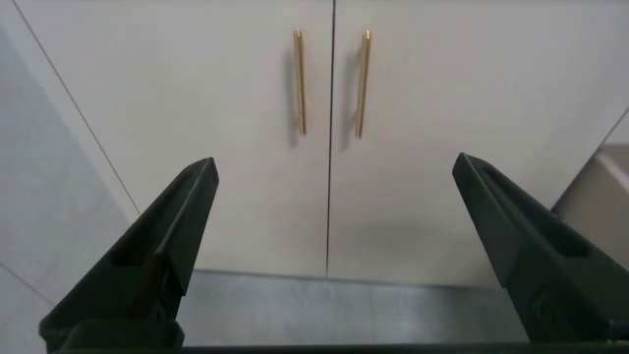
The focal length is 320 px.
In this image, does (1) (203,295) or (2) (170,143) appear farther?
(1) (203,295)

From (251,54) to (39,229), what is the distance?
39.9cm

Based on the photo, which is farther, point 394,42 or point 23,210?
point 23,210

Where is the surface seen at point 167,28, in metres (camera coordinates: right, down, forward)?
(-0.170, -0.178, 0.375)

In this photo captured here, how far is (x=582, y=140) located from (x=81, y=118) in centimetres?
73.9

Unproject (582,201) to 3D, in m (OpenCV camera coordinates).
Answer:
(0.456, 0.036, 0.537)

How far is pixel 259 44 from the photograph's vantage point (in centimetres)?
38.2

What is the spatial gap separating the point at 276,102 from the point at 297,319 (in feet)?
1.852

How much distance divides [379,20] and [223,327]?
737 millimetres

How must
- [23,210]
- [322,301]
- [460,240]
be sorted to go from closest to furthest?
[23,210] < [460,240] < [322,301]

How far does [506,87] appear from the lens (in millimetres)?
404

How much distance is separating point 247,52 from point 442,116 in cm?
27.0

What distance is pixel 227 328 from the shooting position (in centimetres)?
77.1

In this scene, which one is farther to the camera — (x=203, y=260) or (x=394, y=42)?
(x=203, y=260)

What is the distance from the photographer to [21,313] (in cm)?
44.6

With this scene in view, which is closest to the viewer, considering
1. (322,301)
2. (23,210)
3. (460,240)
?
(23,210)

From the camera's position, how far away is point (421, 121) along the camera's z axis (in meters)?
0.445

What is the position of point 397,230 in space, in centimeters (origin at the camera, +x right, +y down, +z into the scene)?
(16.2, 9.7, 61.6)

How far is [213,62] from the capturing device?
1.319ft

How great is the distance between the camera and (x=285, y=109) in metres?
0.445

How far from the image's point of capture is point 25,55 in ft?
1.383

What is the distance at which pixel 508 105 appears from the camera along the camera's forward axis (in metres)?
0.422

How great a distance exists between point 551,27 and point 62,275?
752 millimetres
